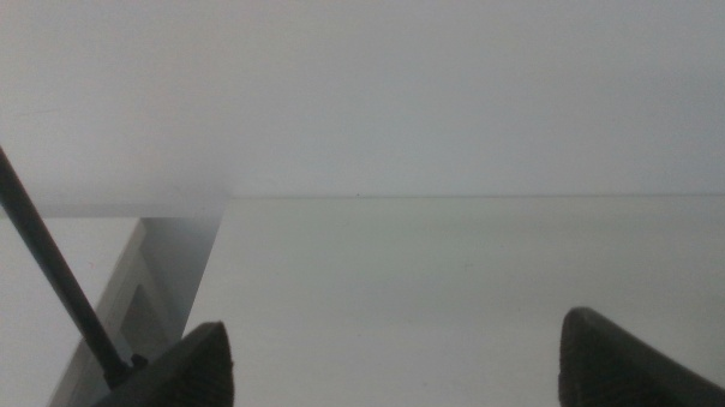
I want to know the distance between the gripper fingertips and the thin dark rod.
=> Roughly 379 millimeters
